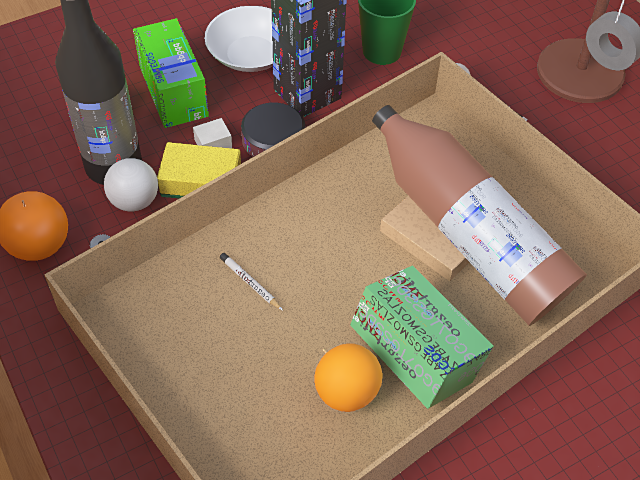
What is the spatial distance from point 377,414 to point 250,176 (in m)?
0.339

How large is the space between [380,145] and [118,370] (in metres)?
0.488

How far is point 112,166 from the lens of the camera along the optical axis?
3.876 ft

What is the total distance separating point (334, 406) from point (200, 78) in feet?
1.603

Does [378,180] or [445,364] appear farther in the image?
[378,180]

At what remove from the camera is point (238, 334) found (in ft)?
3.631

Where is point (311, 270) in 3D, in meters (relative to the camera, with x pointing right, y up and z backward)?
(-0.010, -0.037, -1.162)

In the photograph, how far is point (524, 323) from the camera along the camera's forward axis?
1.122 m

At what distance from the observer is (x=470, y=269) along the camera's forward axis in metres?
1.167

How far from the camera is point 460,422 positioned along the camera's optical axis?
3.395 ft

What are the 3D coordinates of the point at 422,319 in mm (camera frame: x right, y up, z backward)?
(111, -86, -1033)

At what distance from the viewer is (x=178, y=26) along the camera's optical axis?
4.309ft

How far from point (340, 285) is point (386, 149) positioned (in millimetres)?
229

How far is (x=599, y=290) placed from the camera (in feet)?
3.778

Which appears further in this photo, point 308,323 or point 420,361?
point 308,323

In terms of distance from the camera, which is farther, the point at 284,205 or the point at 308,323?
the point at 284,205

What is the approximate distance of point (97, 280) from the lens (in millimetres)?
1128

